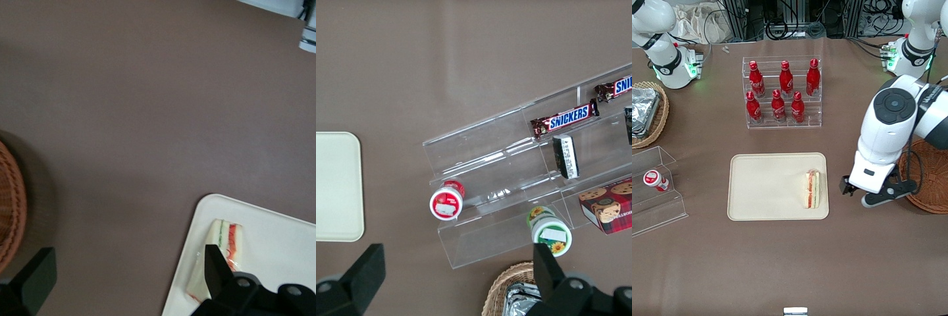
Can you tell me the distance from the gripper's fingers to the tray at [297, 257] (centimeters)?
38.8 cm

